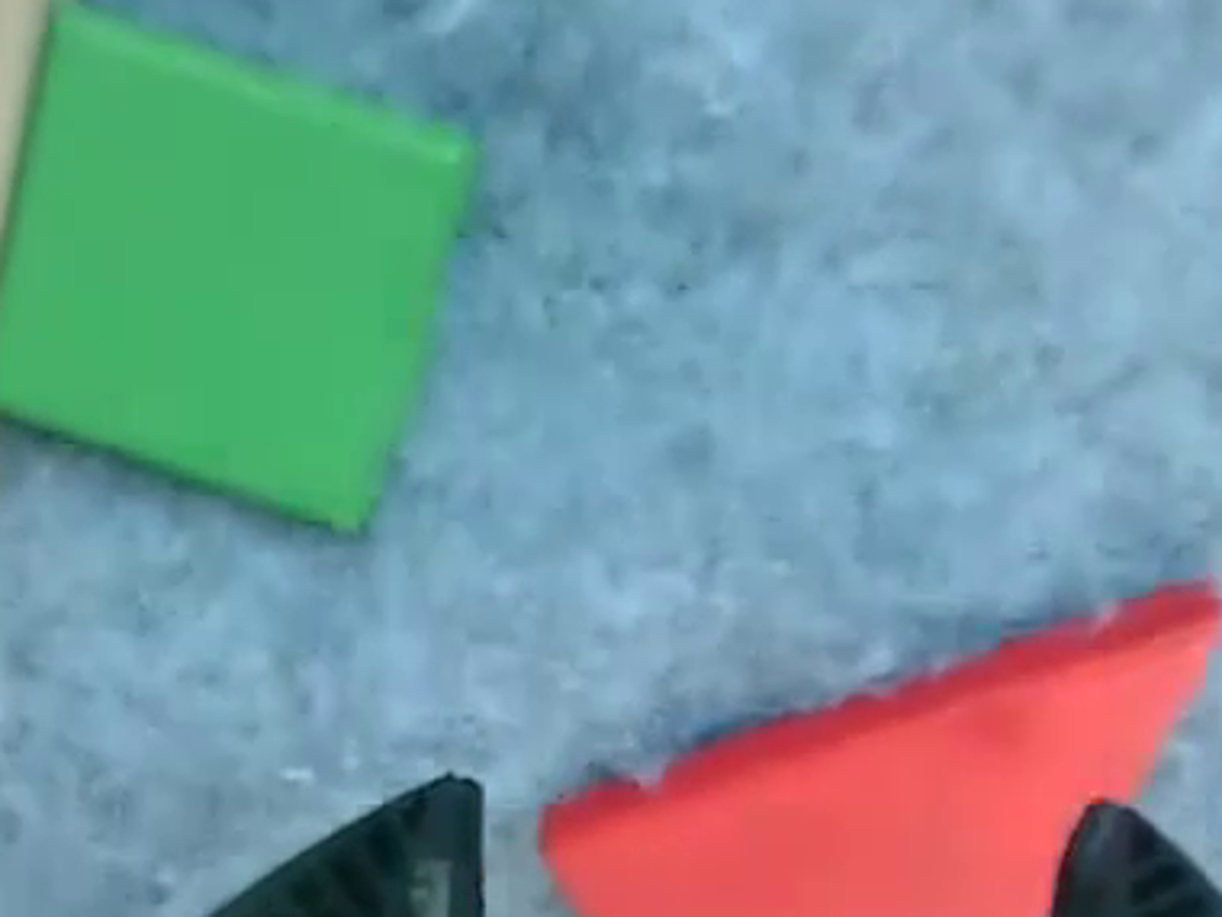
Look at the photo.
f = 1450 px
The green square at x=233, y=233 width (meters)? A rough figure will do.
roughly 0.04 m
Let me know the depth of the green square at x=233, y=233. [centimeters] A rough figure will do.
roughly 12 cm
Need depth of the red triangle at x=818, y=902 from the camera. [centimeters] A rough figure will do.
roughly 14 cm
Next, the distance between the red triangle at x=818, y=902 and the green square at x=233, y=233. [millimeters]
roughly 81 mm
